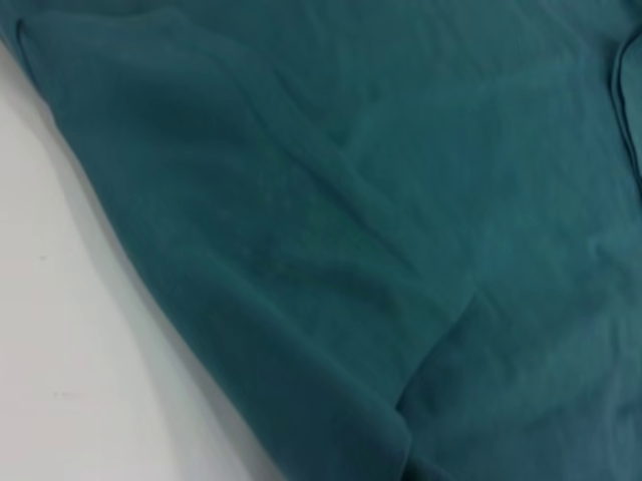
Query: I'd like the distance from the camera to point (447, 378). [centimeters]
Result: about 25.0 centimeters
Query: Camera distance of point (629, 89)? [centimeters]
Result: about 43.8 centimeters
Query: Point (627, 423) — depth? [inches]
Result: about 11.2 inches
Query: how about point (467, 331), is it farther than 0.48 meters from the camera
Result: no
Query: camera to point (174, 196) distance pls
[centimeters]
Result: about 23.3 centimeters
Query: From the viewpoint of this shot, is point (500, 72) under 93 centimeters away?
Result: yes
